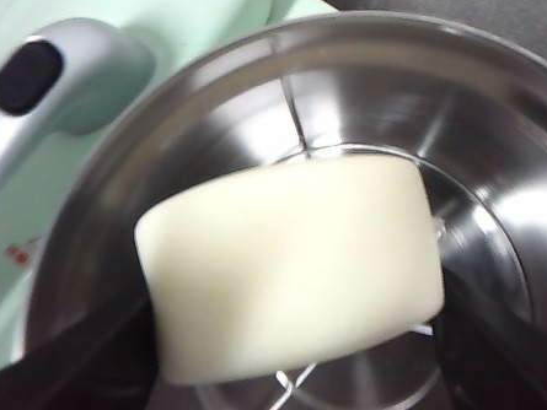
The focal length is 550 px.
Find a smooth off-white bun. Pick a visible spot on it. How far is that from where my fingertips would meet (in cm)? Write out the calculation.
Where the fingertips would meet: pixel (301, 285), depth ≈ 12.3 cm
Smooth off-white bun: pixel (294, 285), depth ≈ 10.6 cm
Ahead = object depth - fingertip depth = 10.6 - 12.3 = -1.7 cm
Right of the fingertips ≈ -0.2 cm
Down from the fingertips ≈ -0.4 cm
Total distance = √(ahead² + right² + down²) = √((-1.7)² + (-0.2)² + (-0.4)²) = 1.8 cm
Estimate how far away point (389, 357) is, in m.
0.171
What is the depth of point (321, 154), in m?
0.155
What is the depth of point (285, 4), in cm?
23.1
